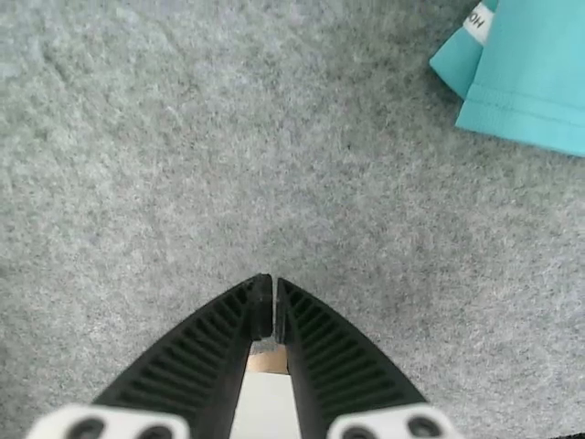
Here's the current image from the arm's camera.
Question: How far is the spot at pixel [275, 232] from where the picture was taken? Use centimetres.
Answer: 20.8 cm.

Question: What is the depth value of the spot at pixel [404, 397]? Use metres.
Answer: 0.084 m.

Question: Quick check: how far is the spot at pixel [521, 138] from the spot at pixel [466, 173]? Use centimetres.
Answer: 3.6 cm.

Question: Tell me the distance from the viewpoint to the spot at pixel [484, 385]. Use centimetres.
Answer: 23.9 cm.

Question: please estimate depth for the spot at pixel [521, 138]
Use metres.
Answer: 0.164 m.

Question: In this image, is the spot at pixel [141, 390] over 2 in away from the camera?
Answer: Yes.

